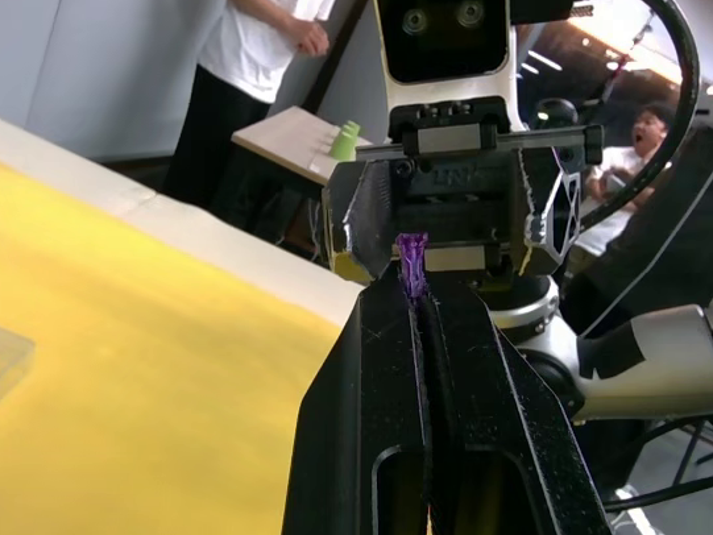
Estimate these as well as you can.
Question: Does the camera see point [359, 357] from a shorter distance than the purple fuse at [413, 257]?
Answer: yes

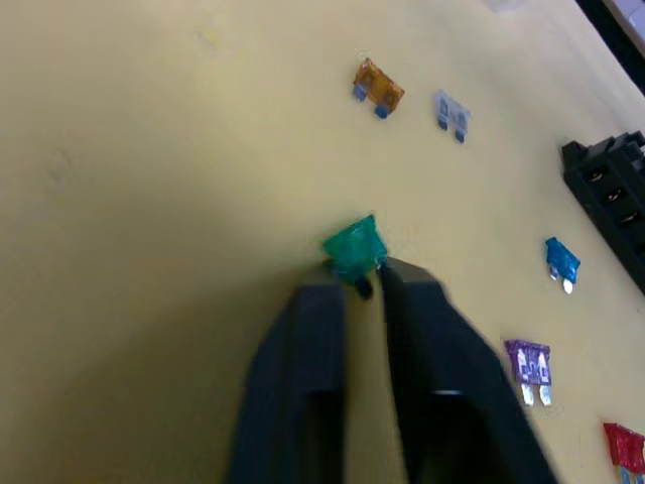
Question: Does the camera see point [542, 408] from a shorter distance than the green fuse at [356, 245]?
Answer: no

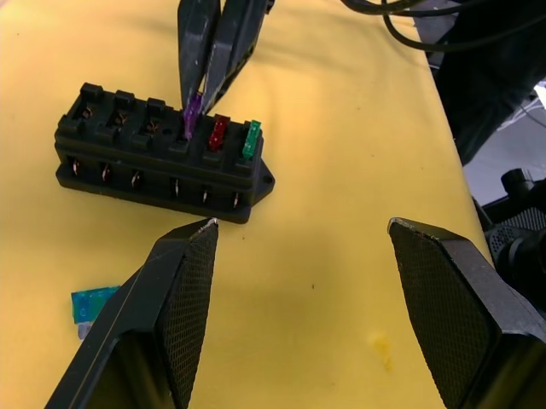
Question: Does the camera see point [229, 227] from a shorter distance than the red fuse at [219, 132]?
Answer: no

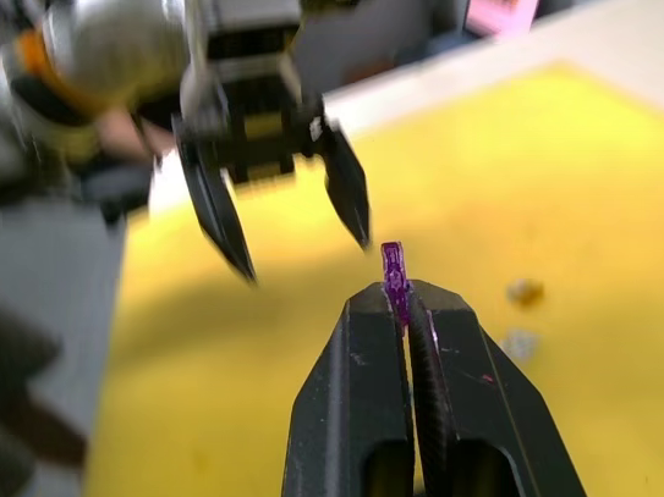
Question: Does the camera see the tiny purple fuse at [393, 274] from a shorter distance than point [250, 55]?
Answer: yes

